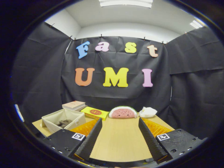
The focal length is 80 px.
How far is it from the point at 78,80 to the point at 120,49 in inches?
34.32

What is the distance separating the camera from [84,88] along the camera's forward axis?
110.4 cm

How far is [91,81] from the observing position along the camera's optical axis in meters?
1.104

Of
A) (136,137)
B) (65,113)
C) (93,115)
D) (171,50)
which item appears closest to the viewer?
(136,137)

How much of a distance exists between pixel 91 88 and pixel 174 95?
4.200 feet

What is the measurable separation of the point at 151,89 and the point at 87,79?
0.982 metres

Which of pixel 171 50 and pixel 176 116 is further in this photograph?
pixel 171 50

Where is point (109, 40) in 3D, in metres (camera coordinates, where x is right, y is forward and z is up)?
(-0.074, 1.152, 0.891)

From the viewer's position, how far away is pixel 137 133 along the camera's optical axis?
0.413 meters

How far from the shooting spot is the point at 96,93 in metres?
1.081

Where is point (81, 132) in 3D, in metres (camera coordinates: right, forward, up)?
(-0.050, 0.084, -0.083)

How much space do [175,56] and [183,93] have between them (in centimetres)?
71.3

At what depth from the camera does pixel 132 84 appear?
1045 millimetres

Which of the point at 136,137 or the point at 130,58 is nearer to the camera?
the point at 136,137

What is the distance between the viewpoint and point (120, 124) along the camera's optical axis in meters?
0.577

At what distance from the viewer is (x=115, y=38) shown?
1141 millimetres

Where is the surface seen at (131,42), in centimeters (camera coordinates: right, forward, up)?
(30.7, 110.9, 84.0)

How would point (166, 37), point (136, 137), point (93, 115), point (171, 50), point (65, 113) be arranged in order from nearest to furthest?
1. point (136, 137)
2. point (65, 113)
3. point (93, 115)
4. point (171, 50)
5. point (166, 37)

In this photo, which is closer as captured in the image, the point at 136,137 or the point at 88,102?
the point at 136,137

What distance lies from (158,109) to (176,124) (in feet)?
1.508

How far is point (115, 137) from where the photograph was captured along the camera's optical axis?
1.225 ft

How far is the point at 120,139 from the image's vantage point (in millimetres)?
349

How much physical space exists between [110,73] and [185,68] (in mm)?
1119
